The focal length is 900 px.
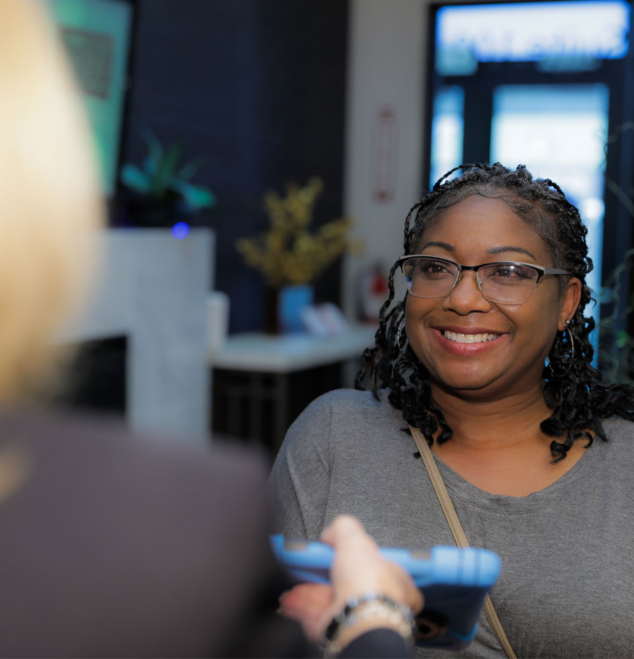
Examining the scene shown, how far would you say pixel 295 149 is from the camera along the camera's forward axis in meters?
5.58

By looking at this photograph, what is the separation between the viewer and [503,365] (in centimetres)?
149

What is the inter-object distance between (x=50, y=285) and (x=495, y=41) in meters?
5.76

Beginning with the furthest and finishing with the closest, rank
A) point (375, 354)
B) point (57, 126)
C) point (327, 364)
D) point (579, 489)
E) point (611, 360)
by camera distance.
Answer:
point (327, 364) > point (611, 360) > point (375, 354) > point (579, 489) > point (57, 126)

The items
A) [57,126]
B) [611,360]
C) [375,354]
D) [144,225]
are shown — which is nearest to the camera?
[57,126]

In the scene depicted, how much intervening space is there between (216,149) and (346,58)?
6.24 feet

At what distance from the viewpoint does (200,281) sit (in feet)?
13.4

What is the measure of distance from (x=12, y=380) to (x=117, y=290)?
3058mm

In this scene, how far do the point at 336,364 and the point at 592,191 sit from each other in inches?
77.8

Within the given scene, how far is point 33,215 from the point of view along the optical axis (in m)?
0.52

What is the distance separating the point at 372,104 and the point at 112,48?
3.04 m

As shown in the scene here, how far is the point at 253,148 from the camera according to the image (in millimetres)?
5027

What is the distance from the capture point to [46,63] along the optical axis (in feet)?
1.63

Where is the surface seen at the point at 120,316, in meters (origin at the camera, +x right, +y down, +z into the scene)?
(-0.78, -0.05, 3.57)

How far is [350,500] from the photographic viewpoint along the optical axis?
146 centimetres

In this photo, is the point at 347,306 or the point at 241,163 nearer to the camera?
the point at 241,163

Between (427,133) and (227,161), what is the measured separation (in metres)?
1.78

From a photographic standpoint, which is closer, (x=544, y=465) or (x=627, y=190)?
(x=544, y=465)

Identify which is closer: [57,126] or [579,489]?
[57,126]

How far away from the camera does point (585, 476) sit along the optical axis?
57.2 inches

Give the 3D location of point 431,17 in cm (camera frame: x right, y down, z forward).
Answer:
(76, -208, 595)

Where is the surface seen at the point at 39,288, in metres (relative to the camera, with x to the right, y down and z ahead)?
(-0.16, -0.02, 0.52)

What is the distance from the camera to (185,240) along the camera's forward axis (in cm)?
395
